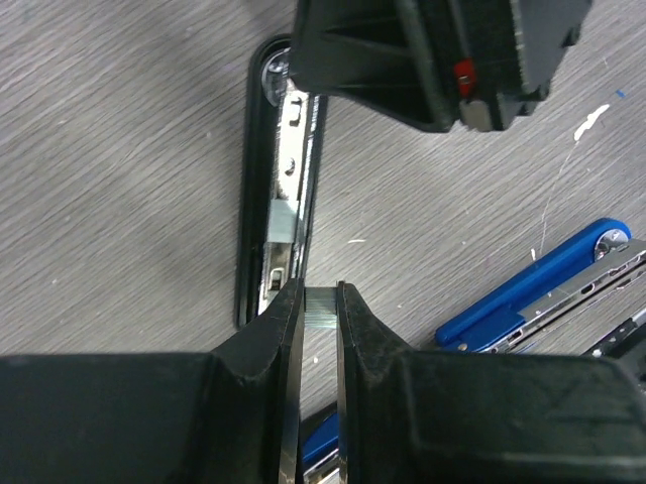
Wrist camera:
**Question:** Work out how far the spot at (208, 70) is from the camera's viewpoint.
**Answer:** Around 193 millimeters

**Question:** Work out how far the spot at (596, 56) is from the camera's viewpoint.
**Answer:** Around 241 millimeters

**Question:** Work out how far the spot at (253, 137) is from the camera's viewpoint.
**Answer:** Around 197 millimeters

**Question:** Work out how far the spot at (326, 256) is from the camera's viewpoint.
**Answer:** Around 228 millimeters

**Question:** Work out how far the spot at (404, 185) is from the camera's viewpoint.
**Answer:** Around 229 millimeters

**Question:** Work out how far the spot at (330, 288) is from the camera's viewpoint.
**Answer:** Around 154 millimeters

